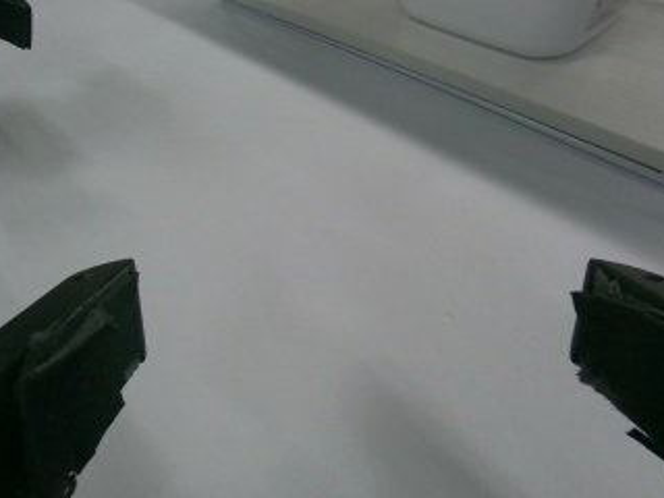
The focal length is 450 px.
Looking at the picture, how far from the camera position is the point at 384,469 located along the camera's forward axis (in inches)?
5.62

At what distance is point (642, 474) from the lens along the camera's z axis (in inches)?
5.38

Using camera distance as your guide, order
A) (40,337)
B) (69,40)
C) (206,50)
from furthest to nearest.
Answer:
(69,40) > (206,50) > (40,337)

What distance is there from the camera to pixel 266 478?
14.4 centimetres

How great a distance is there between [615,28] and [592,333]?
24.6 centimetres

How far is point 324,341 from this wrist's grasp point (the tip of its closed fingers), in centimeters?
6.6

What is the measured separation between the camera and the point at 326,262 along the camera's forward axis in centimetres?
19.4

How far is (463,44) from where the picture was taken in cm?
25.9

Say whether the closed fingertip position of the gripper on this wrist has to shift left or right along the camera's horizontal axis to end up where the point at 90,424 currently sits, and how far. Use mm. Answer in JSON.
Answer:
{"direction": "left", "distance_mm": 43}

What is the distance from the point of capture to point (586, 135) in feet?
0.70

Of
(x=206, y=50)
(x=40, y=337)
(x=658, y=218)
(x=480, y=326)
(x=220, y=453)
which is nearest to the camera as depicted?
(x=40, y=337)

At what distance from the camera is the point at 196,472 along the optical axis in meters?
0.15

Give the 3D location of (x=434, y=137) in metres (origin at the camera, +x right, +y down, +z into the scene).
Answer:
(0.054, -0.058, 0.238)

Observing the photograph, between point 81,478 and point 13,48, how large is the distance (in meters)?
0.34

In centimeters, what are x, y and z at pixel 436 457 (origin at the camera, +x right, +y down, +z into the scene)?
(3.3, 6.6, 14.4)

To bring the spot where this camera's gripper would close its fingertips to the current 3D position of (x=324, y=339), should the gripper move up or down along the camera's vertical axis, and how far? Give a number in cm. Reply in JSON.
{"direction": "down", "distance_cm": 2.8}

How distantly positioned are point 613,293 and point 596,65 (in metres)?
0.20

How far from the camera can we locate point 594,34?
242mm

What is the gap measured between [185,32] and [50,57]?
10.2cm

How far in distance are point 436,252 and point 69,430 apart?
0.15 meters

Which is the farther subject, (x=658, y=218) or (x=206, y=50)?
(x=206, y=50)

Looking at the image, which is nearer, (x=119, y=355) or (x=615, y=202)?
(x=119, y=355)

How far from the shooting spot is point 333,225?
0.21m

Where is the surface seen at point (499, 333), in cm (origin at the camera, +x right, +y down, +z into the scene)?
(6.1, 3.1, 16.8)

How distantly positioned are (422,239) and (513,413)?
7.8 centimetres

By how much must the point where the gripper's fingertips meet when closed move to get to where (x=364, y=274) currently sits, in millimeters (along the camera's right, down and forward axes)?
(8, 4, 76)

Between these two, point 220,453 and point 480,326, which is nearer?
point 220,453
